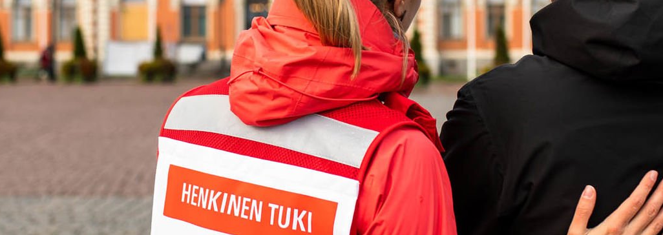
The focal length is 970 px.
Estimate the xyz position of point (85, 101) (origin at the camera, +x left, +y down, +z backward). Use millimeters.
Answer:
(5955, -390, -23825)

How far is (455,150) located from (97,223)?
19.3 feet

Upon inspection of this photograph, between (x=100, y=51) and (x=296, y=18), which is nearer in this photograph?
(x=296, y=18)

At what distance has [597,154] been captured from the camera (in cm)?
149

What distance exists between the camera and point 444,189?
4.74ft

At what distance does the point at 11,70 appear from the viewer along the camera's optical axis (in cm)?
3485

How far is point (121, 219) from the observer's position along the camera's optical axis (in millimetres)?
7323

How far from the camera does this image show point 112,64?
3963cm

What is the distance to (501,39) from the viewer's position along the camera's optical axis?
125ft

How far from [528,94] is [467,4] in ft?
144

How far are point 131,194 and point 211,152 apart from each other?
7.20 metres

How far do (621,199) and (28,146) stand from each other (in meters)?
12.5

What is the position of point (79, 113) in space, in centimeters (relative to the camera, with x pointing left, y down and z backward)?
(502, -8, -1962)

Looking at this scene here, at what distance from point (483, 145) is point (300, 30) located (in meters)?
0.35

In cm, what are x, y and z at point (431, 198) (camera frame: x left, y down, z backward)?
(-15, 12, -142)

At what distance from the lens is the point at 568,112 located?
58.4 inches

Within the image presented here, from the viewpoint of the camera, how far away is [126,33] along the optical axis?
44.9 m

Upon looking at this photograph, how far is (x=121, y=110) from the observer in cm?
2077

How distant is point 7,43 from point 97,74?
9.86 meters

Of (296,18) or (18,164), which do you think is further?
(18,164)

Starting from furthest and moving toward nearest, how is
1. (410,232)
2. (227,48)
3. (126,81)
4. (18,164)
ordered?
1. (227,48)
2. (126,81)
3. (18,164)
4. (410,232)

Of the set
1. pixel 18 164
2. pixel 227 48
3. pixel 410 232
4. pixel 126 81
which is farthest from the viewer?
pixel 227 48

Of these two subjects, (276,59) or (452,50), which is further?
(452,50)
